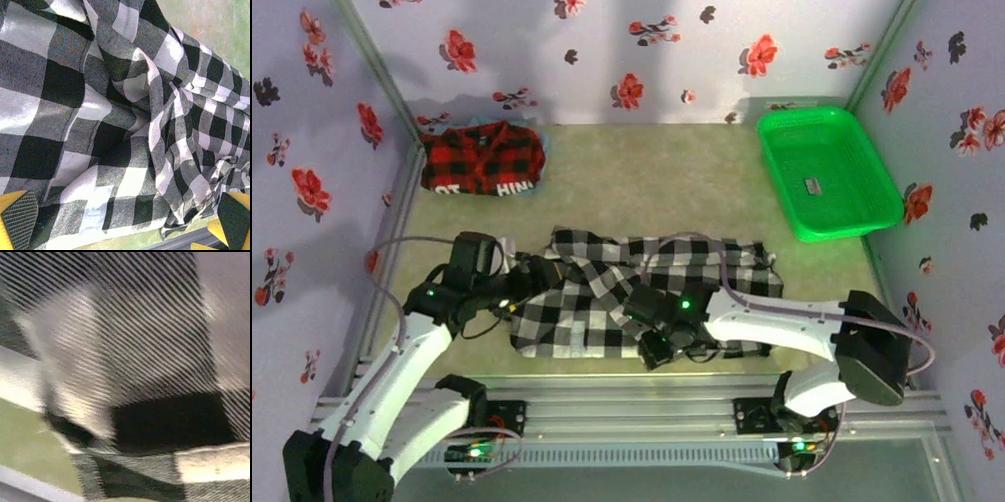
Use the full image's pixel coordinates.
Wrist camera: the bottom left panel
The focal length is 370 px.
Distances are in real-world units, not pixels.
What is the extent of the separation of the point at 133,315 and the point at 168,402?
0.072ft

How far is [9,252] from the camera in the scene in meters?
0.090

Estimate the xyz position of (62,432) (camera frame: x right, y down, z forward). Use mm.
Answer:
(-18, 16, 109)

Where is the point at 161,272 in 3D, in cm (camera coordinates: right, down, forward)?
(0.8, -2.3, 8.4)

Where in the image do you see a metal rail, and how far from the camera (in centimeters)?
[16, 485], 16.6 centimeters

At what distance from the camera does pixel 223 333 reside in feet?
0.269

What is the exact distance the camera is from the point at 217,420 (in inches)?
3.41

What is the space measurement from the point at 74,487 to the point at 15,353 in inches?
2.27

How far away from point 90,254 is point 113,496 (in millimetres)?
85

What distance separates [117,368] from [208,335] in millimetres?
23

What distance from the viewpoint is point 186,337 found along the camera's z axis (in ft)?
0.279

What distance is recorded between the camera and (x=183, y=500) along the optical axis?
10.7 cm

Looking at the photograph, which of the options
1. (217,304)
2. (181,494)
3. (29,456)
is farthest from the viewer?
(29,456)

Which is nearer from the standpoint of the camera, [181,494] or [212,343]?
[212,343]

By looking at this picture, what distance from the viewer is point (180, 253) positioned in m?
0.083

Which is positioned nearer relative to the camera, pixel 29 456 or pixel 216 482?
pixel 216 482

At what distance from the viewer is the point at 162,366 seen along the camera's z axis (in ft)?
0.290

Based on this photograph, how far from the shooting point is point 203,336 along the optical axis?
0.084m
